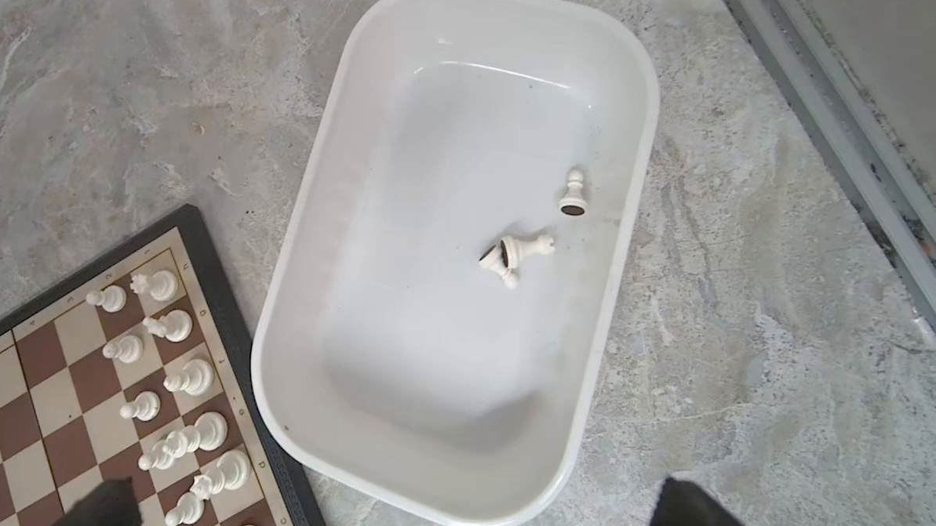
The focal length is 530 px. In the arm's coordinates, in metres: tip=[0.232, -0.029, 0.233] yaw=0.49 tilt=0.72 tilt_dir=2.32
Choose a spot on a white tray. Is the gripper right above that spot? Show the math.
White tray: pixel (422, 375)
Where the gripper would land: (470, 393)
Gap right in the picture ≈ -0.029 m
Gap up in the picture ≈ 0.010 m
Picture right, in the arm's axes = (cos(yaw), sin(yaw)) = (cos(0.49), sin(0.49)) = (0.882, 0.471)
Picture up, in the arm's axes = (-sin(yaw), cos(yaw)) = (-0.471, 0.882)
Move = gap right × picture right + gap up × picture up = -0.029 × (0.882, 0.471) + 0.010 × (-0.471, 0.882) = (-0.030, -0.005) m
Goal = tip + move = (0.232, -0.029) + (-0.030, -0.005) = (0.202, -0.034) m
Length of the move = √((-0.030)² + (-0.005)²) = 0.030 m
Lined up (within 0.02 m)? 0.030 ≥ 0.02, so no
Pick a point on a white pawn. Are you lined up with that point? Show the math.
White pawn: pixel (140, 411)
Where the gripper would land: (470, 393)
Gap right in the picture ≈ -0.199 m
Gap up in the picture ≈ -0.010 m
Picture right, in the arm's axes = (cos(yaw), sin(yaw)) = (cos(0.49), sin(0.49)) = (0.882, 0.471)
Picture up, in the arm's axes = (-sin(yaw), cos(yaw)) = (-0.471, 0.882)
Move = gap right × picture right + gap up × picture up = -0.199 × (0.882, 0.471) + (-0.010) × (-0.471, 0.882) = (-0.171, -0.103) m
Goal = tip + move = (0.232, -0.029) + (-0.171, -0.103) = (0.061, -0.132) m
Length of the move = √((-0.171)² + (-0.103)²) = 0.200 m
Lined up (within 0.02 m)? 0.200 ≥ 0.02, so no
